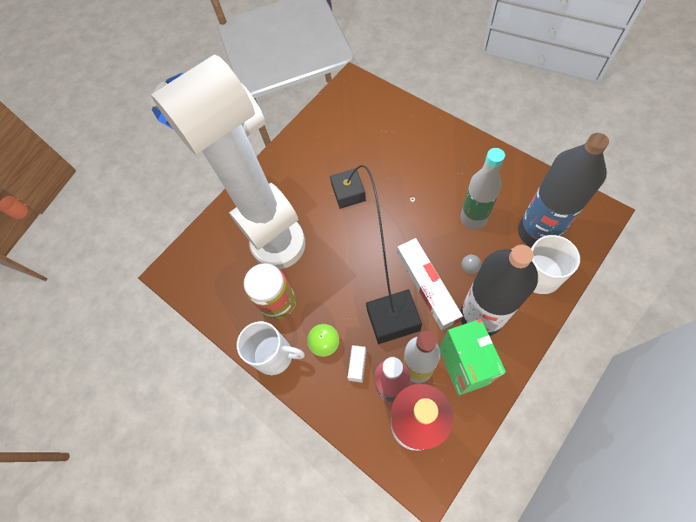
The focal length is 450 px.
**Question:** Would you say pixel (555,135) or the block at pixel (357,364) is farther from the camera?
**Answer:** pixel (555,135)

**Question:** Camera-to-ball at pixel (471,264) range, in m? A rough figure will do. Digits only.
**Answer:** 0.93

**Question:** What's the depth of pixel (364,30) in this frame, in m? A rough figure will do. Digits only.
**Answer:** 2.32

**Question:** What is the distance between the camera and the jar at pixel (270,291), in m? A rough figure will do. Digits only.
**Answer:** 0.85

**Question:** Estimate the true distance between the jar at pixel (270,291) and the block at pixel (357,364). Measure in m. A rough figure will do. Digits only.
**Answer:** 0.22

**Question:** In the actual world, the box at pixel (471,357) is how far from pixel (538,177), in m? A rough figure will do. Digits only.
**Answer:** 0.52

